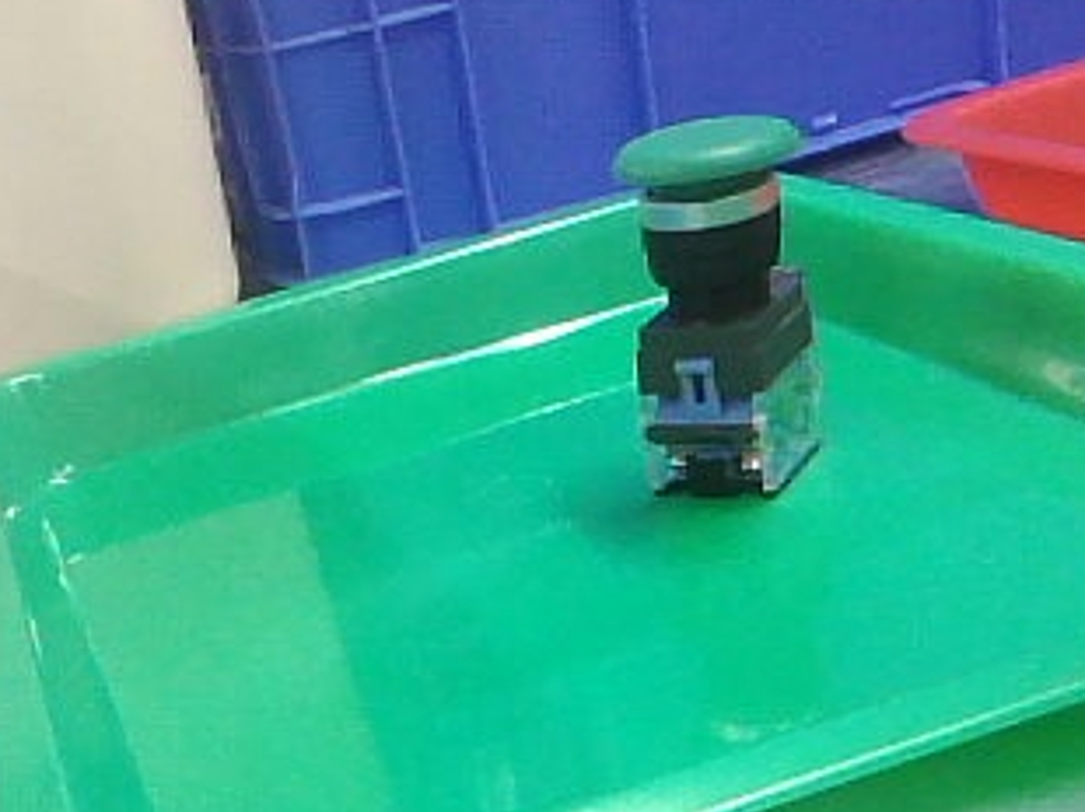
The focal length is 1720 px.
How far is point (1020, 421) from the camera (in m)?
0.381
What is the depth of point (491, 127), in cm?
59.0
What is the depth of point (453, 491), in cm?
42.6
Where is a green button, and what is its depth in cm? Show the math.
Position in the image: (701, 152)
Endpoints: (613, 167), (800, 138)
Size in pixels = sqrt((800 - 613)^2 + (167 - 138)^2) = 189 px
True size: about 3.8 cm
Depth = focal length * true size / size in pixels = 1720 * 3.8 / 189 = 34.6 cm
